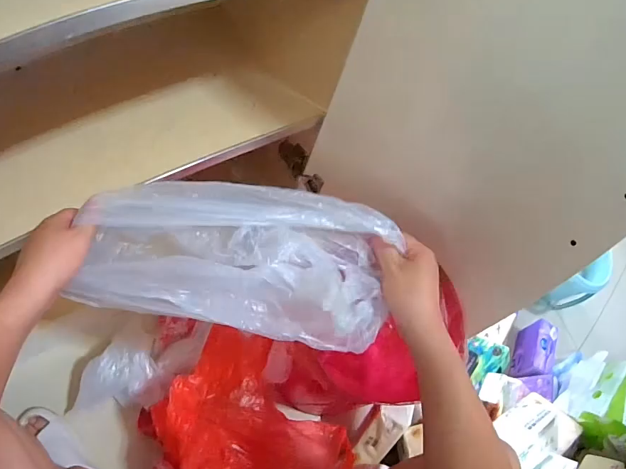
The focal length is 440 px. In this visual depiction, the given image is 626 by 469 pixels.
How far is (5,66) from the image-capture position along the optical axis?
512 mm

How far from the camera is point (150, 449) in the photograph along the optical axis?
0.619 meters

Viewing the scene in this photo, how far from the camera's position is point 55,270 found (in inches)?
12.69

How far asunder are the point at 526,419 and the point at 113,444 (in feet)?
2.147

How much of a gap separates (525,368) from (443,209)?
1.594 feet

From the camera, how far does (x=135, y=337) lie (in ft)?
2.204

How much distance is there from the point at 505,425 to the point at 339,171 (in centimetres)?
46.1

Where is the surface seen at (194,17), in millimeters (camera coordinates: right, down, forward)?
(-172, -353, 628)

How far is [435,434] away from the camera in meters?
0.367

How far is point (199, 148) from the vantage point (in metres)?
0.542

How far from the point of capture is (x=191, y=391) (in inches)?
21.43

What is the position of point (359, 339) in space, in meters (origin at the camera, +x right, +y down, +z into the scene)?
(0.048, 0.102, 0.426)

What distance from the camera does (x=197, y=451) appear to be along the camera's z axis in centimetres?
50.3

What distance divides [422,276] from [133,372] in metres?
0.456

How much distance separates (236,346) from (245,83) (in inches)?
14.92

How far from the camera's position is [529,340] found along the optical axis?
859 millimetres

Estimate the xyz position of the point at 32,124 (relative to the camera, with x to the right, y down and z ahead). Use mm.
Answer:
(-420, -179, 557)
